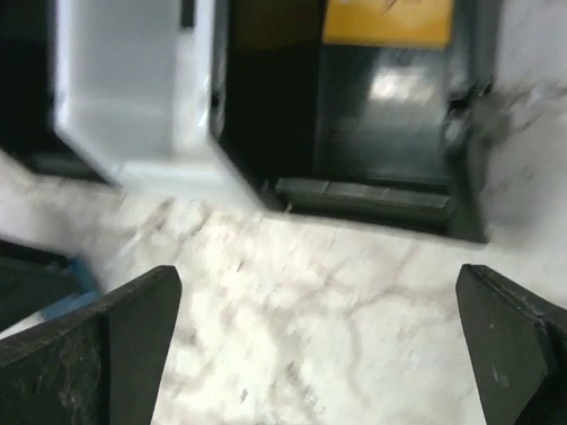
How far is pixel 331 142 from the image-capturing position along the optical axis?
0.28 metres

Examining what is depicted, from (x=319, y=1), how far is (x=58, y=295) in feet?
0.88

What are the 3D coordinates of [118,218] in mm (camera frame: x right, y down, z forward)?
(-128, 4, 402)

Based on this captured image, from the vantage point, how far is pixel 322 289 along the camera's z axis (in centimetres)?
29.2

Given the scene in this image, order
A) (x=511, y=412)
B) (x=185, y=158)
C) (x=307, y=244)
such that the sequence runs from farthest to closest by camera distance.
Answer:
(x=185, y=158) > (x=307, y=244) > (x=511, y=412)

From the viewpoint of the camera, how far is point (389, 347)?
26.8cm

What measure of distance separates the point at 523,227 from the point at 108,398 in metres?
0.19

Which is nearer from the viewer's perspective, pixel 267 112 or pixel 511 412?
pixel 511 412

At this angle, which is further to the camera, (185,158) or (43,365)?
(185,158)

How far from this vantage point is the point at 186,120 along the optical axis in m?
0.35

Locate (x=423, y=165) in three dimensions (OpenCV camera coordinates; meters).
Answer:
(0.073, -0.025, 0.248)

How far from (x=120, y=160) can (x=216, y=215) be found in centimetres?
7.0

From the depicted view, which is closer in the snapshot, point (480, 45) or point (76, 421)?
point (76, 421)

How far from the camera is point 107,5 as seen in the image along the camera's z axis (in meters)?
0.31

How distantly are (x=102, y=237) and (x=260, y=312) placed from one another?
0.17 metres

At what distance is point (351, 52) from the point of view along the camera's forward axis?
0.887 ft

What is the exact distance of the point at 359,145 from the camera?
0.27 metres

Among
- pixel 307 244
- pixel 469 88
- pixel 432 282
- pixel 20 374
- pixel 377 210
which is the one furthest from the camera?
pixel 307 244

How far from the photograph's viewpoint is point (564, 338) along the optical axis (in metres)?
0.08

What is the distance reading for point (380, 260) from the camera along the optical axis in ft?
0.88

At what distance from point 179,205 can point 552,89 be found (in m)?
0.25

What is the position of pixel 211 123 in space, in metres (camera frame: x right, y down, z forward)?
(-0.032, -0.041, 0.230)

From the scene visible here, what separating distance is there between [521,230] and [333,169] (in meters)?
0.11
